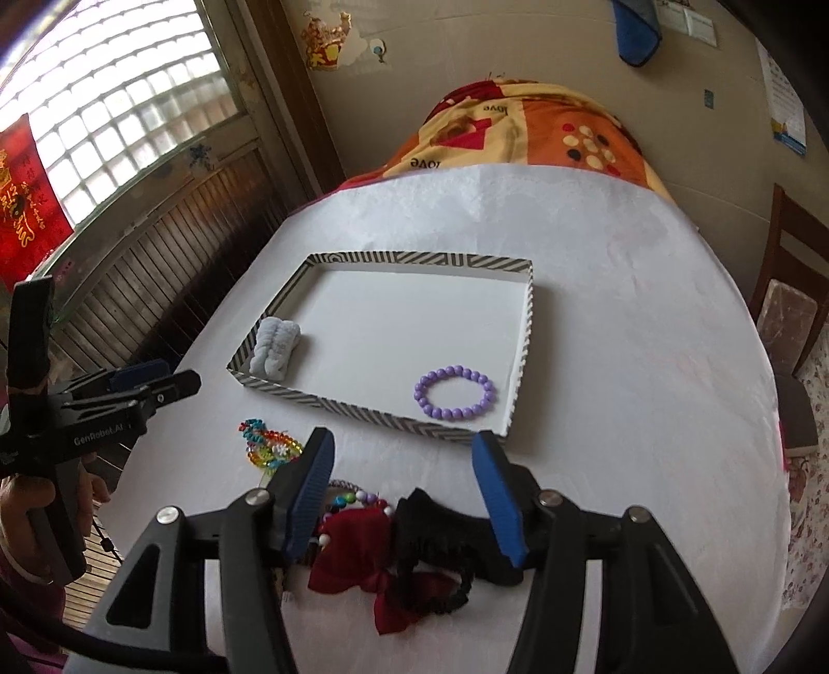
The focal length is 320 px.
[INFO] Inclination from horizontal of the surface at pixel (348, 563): 16 degrees
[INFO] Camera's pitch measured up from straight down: 42 degrees
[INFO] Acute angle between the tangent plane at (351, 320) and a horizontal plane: 1 degree
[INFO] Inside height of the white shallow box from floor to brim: 3.0 centimeters
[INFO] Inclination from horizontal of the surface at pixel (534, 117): 26 degrees
